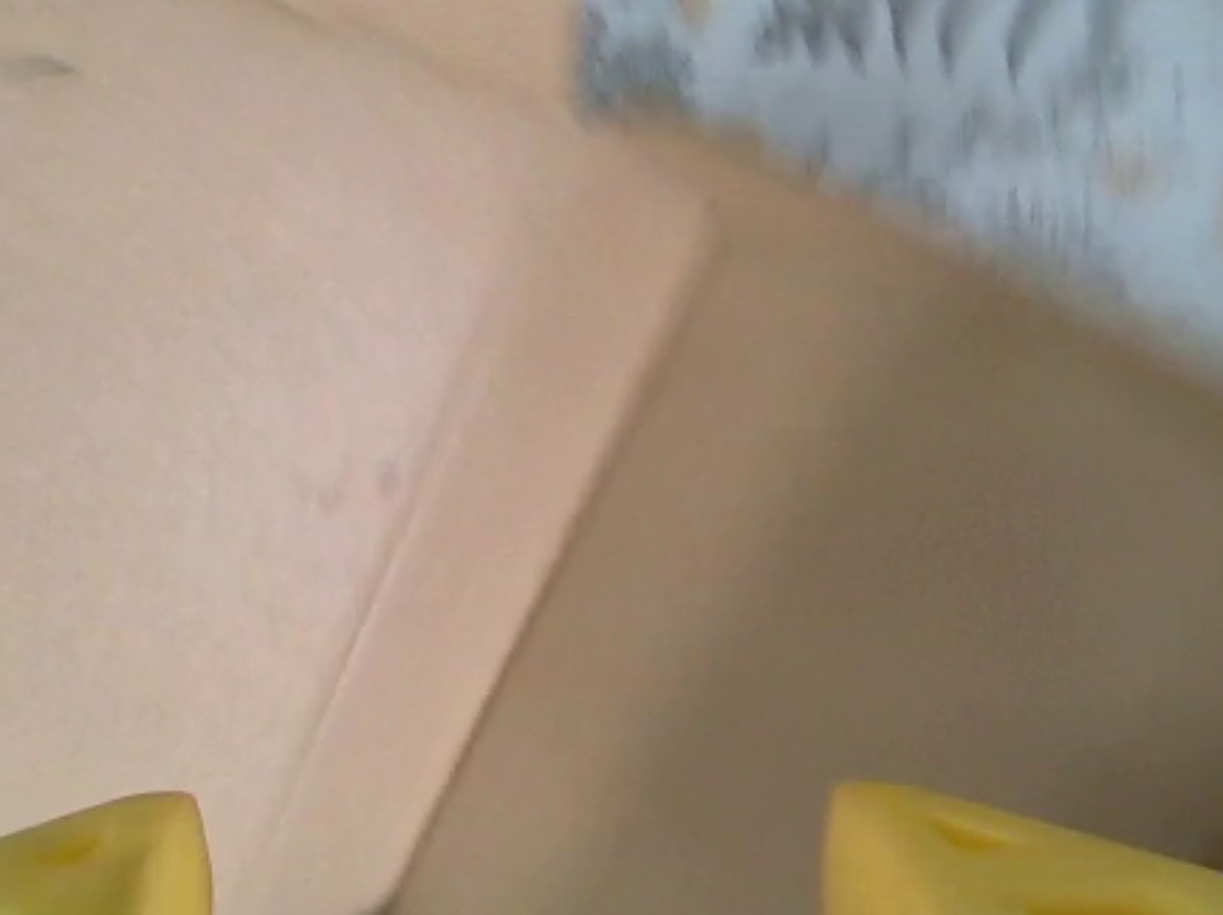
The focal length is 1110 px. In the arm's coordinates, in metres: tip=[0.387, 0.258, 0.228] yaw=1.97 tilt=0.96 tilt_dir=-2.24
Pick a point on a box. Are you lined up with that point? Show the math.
Box: at (156, 453)
Going straight down, the gripper lands at: (1022, 830)
Gap right in the image ≈ -0.146 m
Gap up in the image ≈ 0.086 m
Image right, in the arm's axes = (cos(yaw), sin(yaw)) = (cos(1.97), sin(1.97)) = (-0.389, 0.921)
Image up, in the arm's axes = (-sin(yaw), cos(yaw)) = (-0.921, -0.389)
Move = gap right × image right + gap up × image up = -0.146 × (-0.389, 0.921) + 0.086 × (-0.921, -0.389) = (-0.022, -0.168) m
Goal = tip + move = (0.387, 0.258) + (-0.022, -0.168) = (0.365, 0.090) m
Distance to move = √((-0.022)² + (-0.168)²) = 0.169 m
Lined up (within 0.02 m)? 0.169 ≥ 0.02, so no
